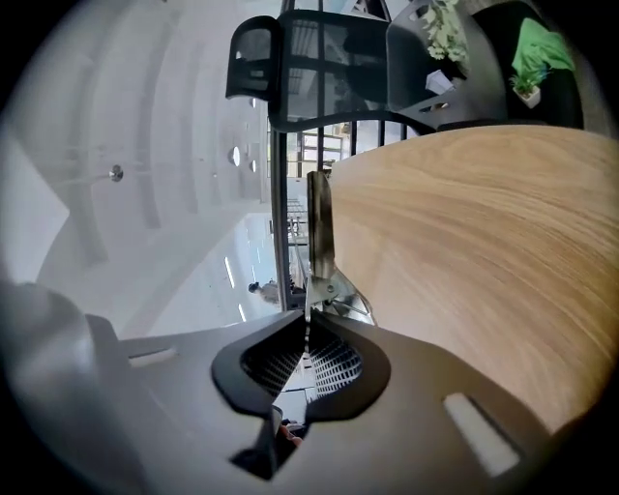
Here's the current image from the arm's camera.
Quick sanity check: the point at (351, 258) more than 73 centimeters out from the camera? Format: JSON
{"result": false}
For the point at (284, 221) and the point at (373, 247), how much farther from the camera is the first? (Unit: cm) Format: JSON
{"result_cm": 39.1}
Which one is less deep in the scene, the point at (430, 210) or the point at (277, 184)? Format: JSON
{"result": "point at (430, 210)"}
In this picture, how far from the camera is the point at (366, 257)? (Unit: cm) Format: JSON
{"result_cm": 38.9}
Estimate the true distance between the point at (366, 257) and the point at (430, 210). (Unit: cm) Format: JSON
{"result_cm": 22.6}
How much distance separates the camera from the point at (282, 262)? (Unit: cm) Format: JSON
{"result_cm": 82.5}
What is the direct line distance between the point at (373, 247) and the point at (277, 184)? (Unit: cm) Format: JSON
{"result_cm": 52.3}
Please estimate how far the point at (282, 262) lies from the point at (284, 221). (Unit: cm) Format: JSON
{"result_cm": 23.8}
